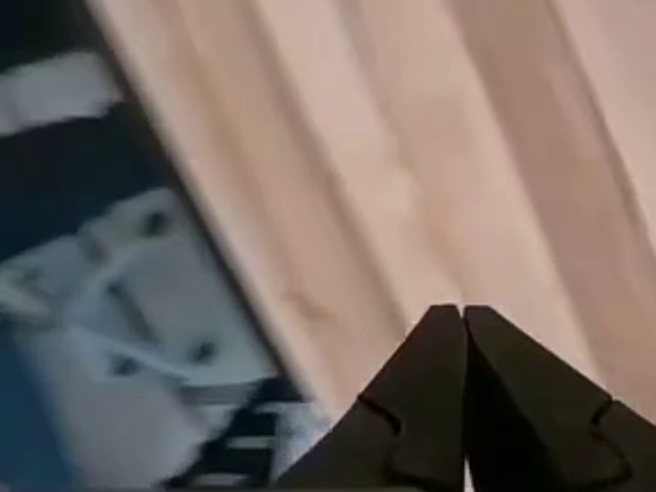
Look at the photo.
Between the surface at column 561, row 30 and the surface at column 433, row 402, the greater distance from the camera belongs to the surface at column 561, row 30.
Of the surface at column 265, row 258 and the surface at column 570, row 351, the one farther from the camera is the surface at column 265, row 258.
The surface at column 600, row 46 has a depth from the camera of 24.7 cm.
The camera sees the surface at column 550, row 283 at a depth of 30.7 cm.
As the crow flies, the surface at column 550, row 283 to the surface at column 265, row 258 is 15.2 cm.
The depth of the surface at column 650, row 461 is 6.1 cm.
